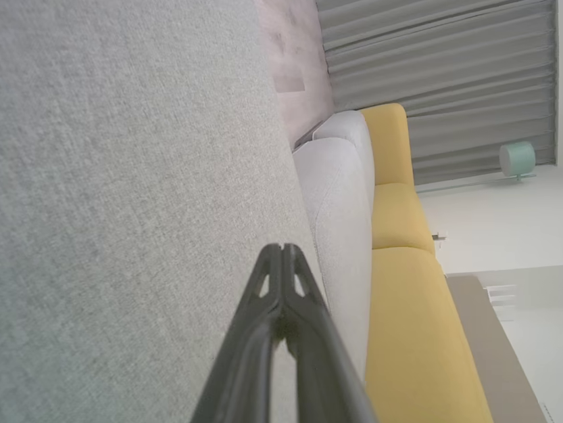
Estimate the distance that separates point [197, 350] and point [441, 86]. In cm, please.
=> Somewhere around 375.2 cm.
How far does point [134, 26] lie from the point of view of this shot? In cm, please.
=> I'd say 16.4 cm.
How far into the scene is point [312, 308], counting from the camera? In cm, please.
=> 7.5 cm, roughly.
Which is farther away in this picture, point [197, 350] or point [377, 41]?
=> Point [377, 41] is farther.
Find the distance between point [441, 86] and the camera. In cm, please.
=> The depth is 329.3 cm.
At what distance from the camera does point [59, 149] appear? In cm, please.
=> Somewhere near 11.9 cm.
